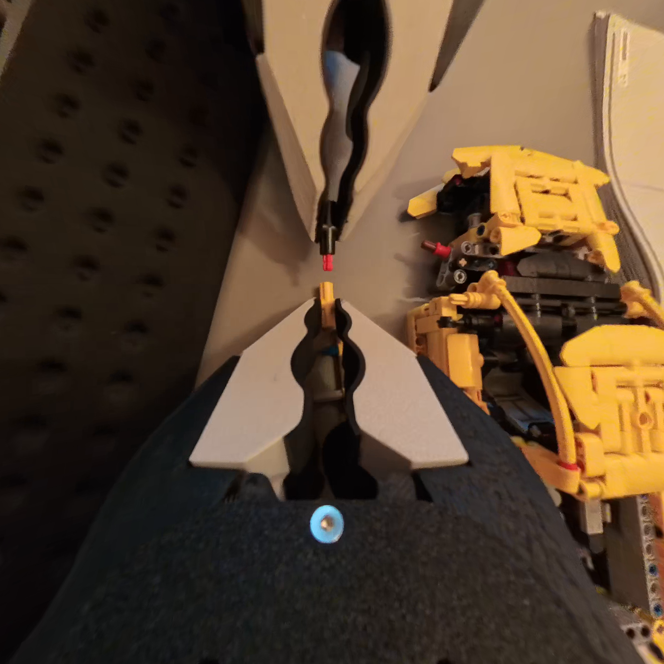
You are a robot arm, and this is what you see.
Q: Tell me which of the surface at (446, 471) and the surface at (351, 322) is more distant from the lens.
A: I think the surface at (351, 322).
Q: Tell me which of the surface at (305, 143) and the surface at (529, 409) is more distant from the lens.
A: I think the surface at (529, 409).
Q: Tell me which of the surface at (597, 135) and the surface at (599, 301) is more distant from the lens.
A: I think the surface at (597, 135).
